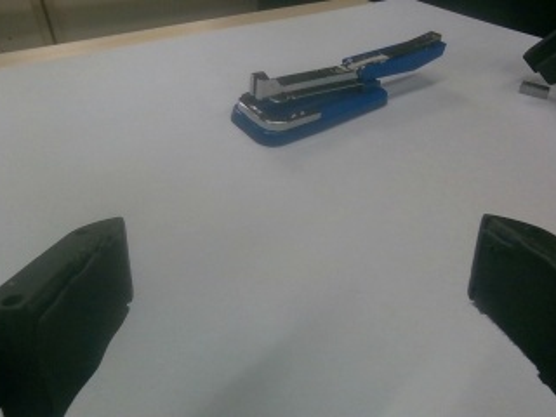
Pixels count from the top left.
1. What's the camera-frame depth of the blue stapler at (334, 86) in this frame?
It's about 11.7 in away.
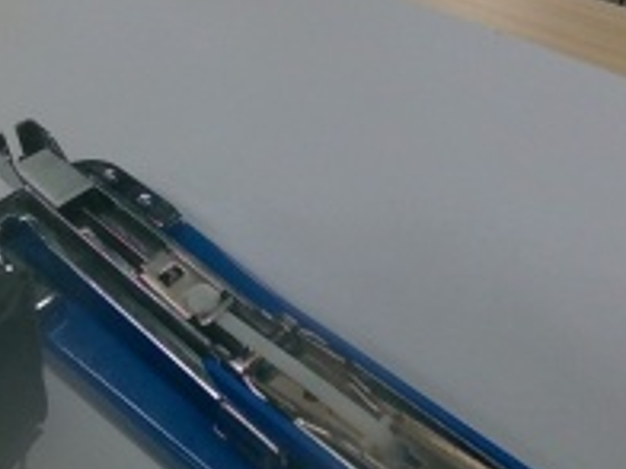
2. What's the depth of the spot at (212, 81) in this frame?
It's about 11.2 in away.
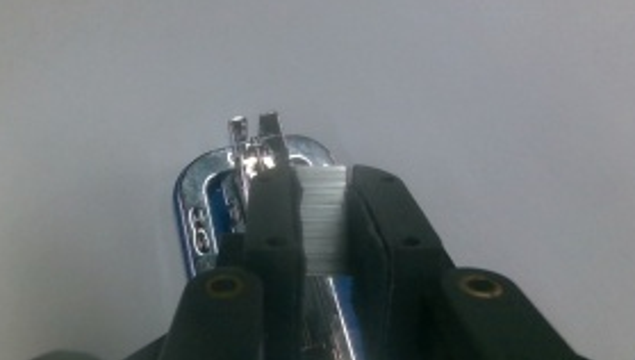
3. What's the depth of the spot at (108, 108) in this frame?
It's about 7.2 in away.
